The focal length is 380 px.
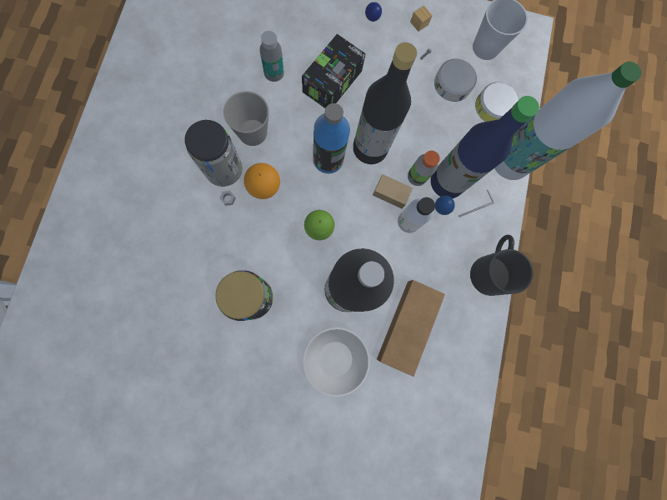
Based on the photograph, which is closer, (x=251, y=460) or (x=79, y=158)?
(x=251, y=460)

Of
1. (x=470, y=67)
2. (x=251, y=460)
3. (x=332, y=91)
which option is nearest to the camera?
(x=251, y=460)

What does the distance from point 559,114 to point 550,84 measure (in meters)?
1.43

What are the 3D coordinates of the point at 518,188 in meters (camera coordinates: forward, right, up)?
(0.816, 0.397, 0.132)

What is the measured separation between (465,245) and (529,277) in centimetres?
13.5

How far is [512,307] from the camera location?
1571 millimetres

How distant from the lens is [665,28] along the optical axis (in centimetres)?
184.5

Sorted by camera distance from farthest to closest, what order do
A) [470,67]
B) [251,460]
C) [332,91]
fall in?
1. [470,67]
2. [332,91]
3. [251,460]

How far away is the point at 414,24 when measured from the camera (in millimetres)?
857

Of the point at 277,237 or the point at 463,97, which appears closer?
the point at 277,237

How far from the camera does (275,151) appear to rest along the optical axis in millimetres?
795

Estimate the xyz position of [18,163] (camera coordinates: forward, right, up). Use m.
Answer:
(1.537, -1.275, 0.350)

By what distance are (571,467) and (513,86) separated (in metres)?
1.47

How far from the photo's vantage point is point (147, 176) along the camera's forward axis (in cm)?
76.9

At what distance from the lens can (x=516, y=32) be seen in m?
0.80

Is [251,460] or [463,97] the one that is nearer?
[251,460]

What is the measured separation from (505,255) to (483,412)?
0.31 metres

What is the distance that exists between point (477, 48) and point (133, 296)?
2.931ft

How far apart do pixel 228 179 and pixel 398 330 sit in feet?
1.43

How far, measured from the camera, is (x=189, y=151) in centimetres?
63.8

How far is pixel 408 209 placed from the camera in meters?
0.70

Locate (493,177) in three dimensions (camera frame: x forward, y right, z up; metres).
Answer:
(0.816, 0.343, 0.155)

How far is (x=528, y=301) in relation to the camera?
1580mm
